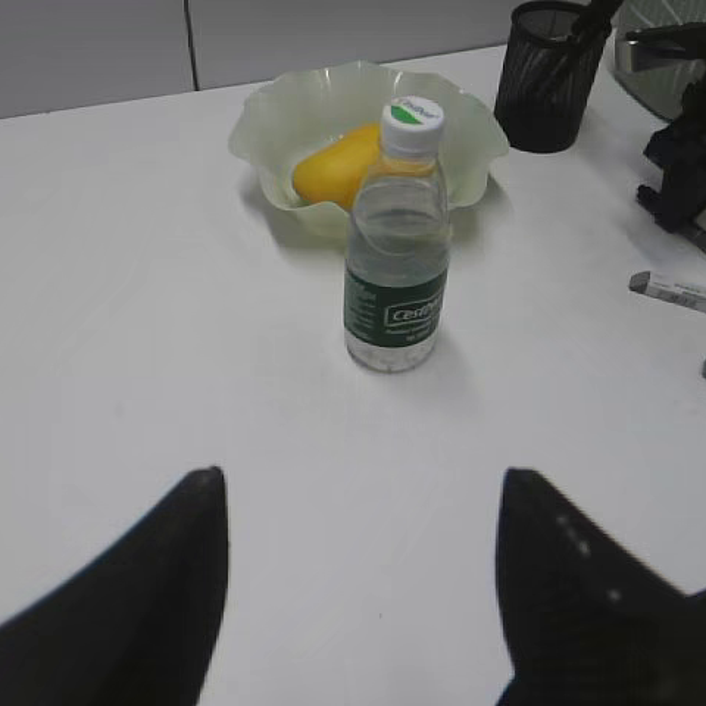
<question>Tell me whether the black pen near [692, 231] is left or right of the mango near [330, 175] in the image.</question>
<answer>right</answer>
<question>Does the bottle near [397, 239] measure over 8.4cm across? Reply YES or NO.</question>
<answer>NO</answer>
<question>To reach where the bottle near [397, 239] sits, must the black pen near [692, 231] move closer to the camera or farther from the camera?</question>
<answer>closer</answer>
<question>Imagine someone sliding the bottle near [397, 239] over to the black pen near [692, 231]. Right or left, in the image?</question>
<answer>right</answer>
